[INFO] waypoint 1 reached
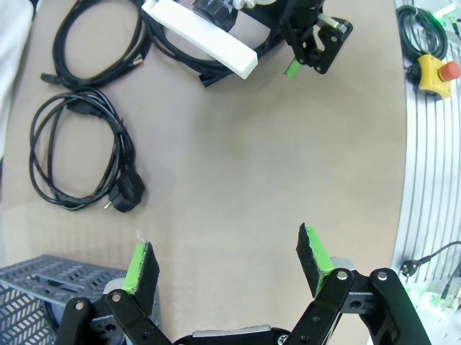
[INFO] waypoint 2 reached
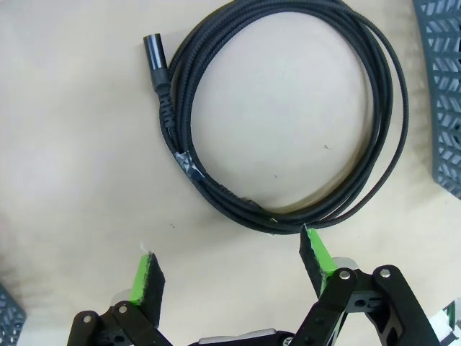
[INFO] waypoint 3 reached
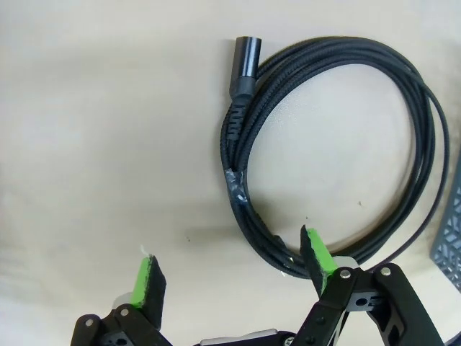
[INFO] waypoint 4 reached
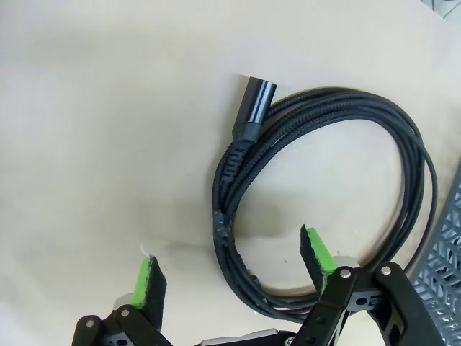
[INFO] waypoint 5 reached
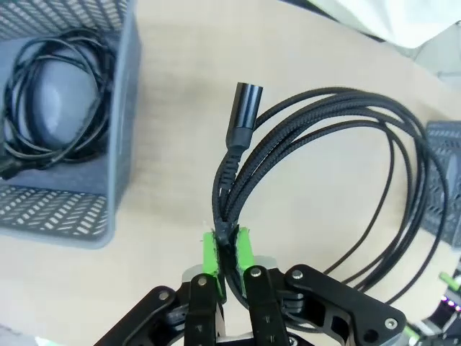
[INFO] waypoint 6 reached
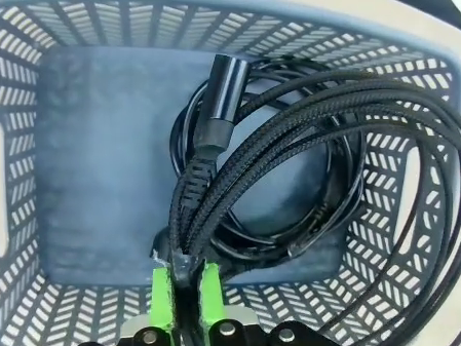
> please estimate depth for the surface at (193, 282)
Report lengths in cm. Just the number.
13.9
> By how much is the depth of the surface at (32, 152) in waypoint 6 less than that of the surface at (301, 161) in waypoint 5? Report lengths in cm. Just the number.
8.6
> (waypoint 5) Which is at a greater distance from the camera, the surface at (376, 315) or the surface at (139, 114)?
surface at (139, 114)
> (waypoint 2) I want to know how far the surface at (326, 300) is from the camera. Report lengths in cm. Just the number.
8.3
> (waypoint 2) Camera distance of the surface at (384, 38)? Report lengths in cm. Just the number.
15.3
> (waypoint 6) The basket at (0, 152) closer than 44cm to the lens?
yes
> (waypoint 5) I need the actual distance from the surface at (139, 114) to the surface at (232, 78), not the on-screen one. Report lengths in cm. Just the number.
12.1
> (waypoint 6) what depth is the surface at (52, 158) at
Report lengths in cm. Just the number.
27.5
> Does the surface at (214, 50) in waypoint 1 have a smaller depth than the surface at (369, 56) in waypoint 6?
yes
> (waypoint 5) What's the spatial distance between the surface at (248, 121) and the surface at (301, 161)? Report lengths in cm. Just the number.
24.0
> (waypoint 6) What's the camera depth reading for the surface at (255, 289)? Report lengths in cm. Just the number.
32.8
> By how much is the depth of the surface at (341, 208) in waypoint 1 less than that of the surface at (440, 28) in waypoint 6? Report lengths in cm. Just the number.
5.1
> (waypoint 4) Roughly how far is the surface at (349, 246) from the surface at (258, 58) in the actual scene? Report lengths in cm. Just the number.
15.0
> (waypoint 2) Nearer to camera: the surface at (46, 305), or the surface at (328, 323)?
surface at (328, 323)
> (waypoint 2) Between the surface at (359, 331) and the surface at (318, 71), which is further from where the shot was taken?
surface at (359, 331)
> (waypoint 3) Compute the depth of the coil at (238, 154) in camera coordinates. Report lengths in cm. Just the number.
14.5
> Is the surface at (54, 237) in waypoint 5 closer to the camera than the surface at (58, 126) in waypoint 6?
yes
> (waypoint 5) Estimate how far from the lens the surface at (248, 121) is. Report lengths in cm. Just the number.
12.4
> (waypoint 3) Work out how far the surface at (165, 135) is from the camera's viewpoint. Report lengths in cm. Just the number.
14.5
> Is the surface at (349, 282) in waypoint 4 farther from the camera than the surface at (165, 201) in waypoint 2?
no
